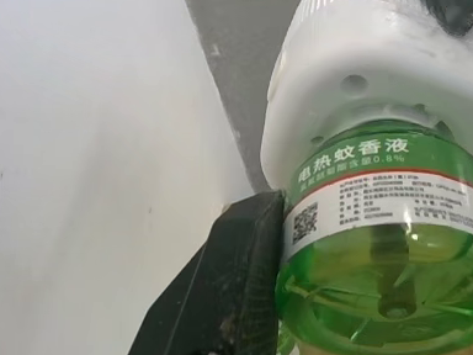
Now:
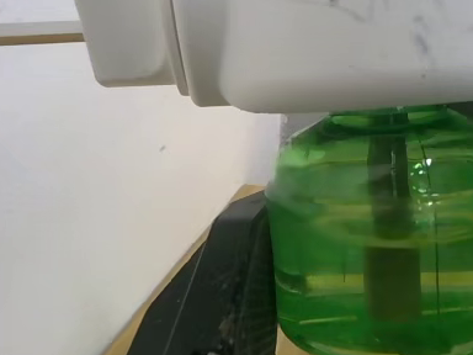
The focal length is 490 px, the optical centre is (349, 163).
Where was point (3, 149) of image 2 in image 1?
[46, 263]
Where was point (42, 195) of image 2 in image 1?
[83, 283]
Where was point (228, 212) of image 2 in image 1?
on the gripper
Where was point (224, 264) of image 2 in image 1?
on the gripper
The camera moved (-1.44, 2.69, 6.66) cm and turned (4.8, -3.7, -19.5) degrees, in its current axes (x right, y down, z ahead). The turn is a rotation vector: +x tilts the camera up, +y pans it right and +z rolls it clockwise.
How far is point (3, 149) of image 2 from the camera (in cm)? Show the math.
Match in image 1: (46, 263)
Lens distortion: small
With the camera's turn undone = (46, 263) rotated by (-4.8, 3.7, 19.5) degrees = (62, 201)
Disparity in x = 62 - 3 = 59 px
Pixels from centre = 62 - 349 = -287 px
Depth = (focal length × move right - pixels from centre × move ahead) / disparity = (490 × (-1.44) - (-287) × 6.66) / 59 = (-705.6 - (-1911.42)) / 59 = 1205.82 / 59 = 20.4 cm
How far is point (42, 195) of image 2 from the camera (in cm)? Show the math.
Match in image 1: (83, 283)
Lens distortion: small
With the camera's turn undone = (83, 283) rotated by (-4.8, 3.7, 19.5) degrees = (88, 232)
Disparity in x = 88 - 42 = 46 px
Pixels from centre = 88 - 349 = -261 px
Depth = (focal length × move right - pixels from centre × move ahead) / disparity = (490 × (-1.44) - (-261) × 6.66) / 46 = (-705.6 - (-1738.26)) / 46 = 1032.66 / 46 = 22.4 cm
